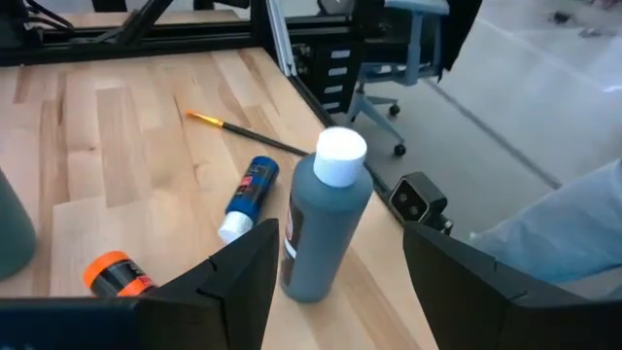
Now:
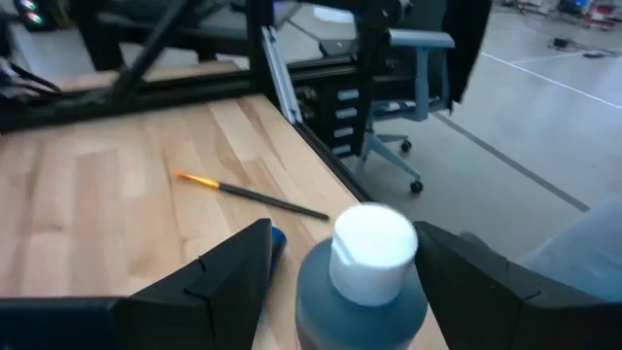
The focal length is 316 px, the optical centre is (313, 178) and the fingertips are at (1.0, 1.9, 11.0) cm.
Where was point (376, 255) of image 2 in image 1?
[341, 155]
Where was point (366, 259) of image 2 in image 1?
[336, 156]
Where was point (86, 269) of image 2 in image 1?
[118, 181]
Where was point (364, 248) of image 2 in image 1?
[335, 150]
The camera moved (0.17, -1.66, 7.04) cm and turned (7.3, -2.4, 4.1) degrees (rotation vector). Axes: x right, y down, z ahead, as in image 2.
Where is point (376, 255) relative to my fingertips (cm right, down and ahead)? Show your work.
In image 1: (341, 155)
Lens distortion: small
Corrected for the turn = (341, 155) rotated by (-7.3, 2.4, -4.1) degrees = (354, 193)
Disparity in y = 193 - 255 = -62 px
Pixels from centre = 193 - 178 = 15 px
Depth = (focal length * move down - pixels from centre * move ahead) / disparity = (316 * (-1.66) - 15 * 7.04) / (-62) = (-524.56 - 105.6) / (-62) = -630.16 / (-62) = 10.2 cm
Right of the camera = (x - centre x) * depth / focal length = (376 - 313) * 10.2 / 316 = 2.0 cm
Down from the camera = (y - centre y) * depth / focal length = (255 - 178) * 10.2 / 316 = 2.5 cm
Offset = (right, down, depth) - fingertips = (2.0, 2.5, 10.2) - (1.0, 1.9, 11.0) = (1.0, 0.6, -0.8) cm
Between the fingers? yes
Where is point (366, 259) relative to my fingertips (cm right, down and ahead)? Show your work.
In image 1: (336, 156)
Lens distortion: small
Corrected for the turn = (336, 156) rotated by (-7.3, 2.4, -4.1) degrees = (349, 194)
Disparity in y = 194 - 259 = -65 px
Pixels from centre = 194 - 178 = 16 px
Depth = (focal length * move down - pixels from centre * move ahead) / disparity = (316 * (-1.66) - 16 * 7.04) / (-65) = (-524.56 - 112.64) / (-65) = -637.2 / (-65) = 9.8 cm
Right of the camera = (x - centre x) * depth / focal length = (366 - 313) * 9.8 / 316 = 1.6 cm
Down from the camera = (y - centre y) * depth / focal length = (259 - 178) * 9.8 / 316 = 2.5 cm
Offset = (right, down, depth) - fingertips = (1.6, 2.5, 9.8) - (1.0, 1.9, 11.0) = (0.6, 0.6, -1.2) cm
Between the fingers? yes
